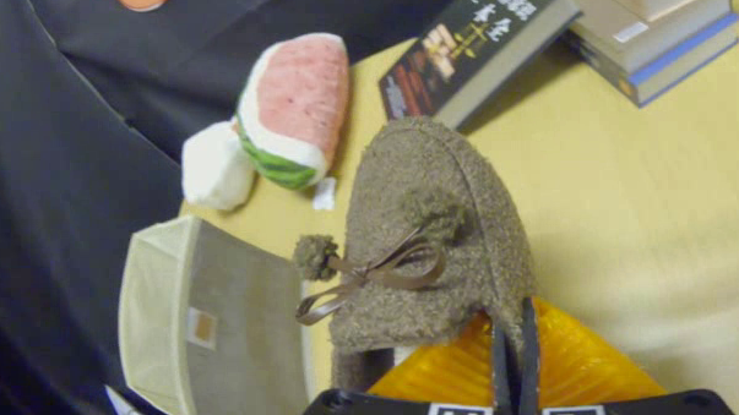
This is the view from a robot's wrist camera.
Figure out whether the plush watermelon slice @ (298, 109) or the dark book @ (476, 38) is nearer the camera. The closer one is the dark book.
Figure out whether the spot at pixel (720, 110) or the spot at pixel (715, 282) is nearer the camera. The closer one is the spot at pixel (715, 282).
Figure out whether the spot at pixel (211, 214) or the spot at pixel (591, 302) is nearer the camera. The closer one is the spot at pixel (591, 302).
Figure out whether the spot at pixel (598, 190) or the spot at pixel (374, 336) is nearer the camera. The closer one is the spot at pixel (374, 336).
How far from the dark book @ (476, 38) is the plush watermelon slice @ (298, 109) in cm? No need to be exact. Straight line: 26 cm.
